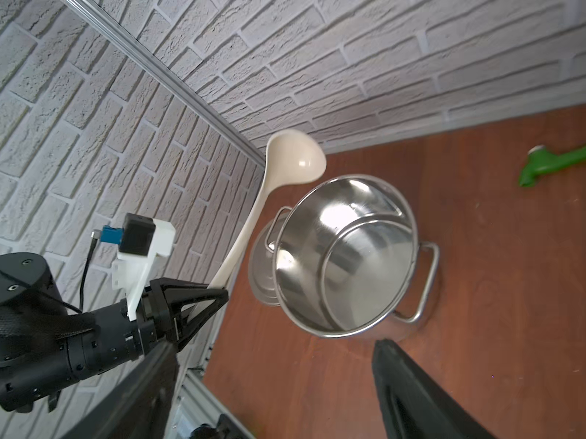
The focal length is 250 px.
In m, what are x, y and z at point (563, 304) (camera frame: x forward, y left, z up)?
(0.364, -0.368, -0.108)

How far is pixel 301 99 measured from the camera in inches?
26.11

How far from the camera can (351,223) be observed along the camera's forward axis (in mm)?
577

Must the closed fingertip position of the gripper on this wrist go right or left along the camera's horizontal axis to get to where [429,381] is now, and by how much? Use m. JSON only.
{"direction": "right", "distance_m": 0.045}

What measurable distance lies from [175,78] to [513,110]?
2.720 feet

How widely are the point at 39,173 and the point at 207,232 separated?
432 mm

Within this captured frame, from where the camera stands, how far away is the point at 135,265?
0.26m

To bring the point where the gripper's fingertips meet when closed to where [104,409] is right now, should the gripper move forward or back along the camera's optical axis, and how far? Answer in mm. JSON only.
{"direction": "back", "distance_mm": 34}

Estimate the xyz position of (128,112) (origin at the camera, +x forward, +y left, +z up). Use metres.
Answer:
(0.633, 0.445, 0.270)

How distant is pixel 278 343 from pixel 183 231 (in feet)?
1.39

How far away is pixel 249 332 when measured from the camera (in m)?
0.68

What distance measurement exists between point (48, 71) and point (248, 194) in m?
0.61

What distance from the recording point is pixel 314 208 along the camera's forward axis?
22.21 inches

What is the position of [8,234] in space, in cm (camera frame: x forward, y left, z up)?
(47.7, 59.6, -2.9)

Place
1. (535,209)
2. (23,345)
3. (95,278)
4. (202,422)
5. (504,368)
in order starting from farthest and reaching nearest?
(202,422) → (95,278) → (535,209) → (504,368) → (23,345)

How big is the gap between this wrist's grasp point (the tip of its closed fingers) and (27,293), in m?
0.25

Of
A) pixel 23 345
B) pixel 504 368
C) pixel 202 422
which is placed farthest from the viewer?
pixel 202 422

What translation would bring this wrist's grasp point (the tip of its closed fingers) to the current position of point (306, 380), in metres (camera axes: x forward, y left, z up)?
(0.441, -0.032, -0.273)

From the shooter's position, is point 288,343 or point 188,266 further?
point 188,266

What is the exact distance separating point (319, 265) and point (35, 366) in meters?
0.50

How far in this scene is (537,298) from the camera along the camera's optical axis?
38.1 cm

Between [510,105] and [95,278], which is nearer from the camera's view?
[510,105]

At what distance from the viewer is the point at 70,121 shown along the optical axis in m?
0.55

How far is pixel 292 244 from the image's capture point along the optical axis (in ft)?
1.90

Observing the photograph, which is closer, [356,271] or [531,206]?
[531,206]

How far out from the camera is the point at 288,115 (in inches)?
28.64

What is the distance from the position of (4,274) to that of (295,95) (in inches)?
24.96
